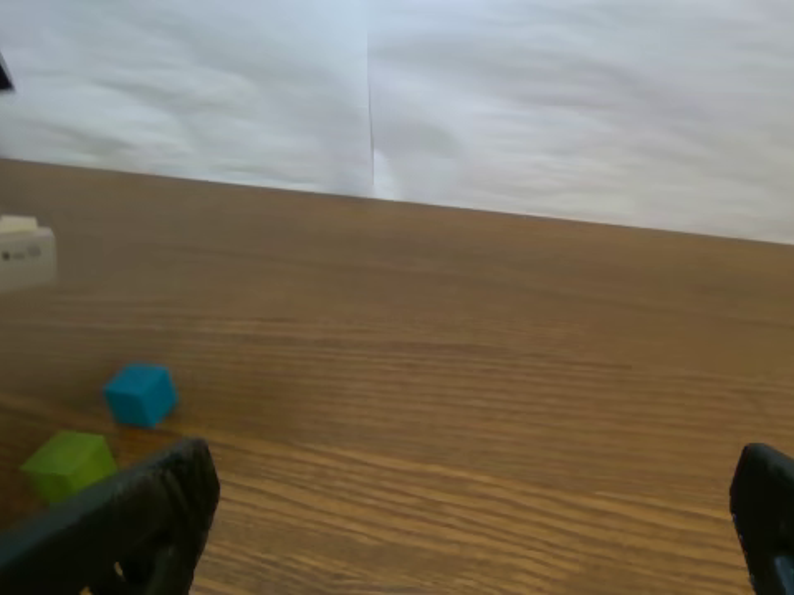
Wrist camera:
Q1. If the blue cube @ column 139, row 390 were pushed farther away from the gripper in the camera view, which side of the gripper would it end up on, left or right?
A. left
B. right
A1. A. left

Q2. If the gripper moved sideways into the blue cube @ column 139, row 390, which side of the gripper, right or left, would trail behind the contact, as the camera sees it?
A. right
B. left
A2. A. right

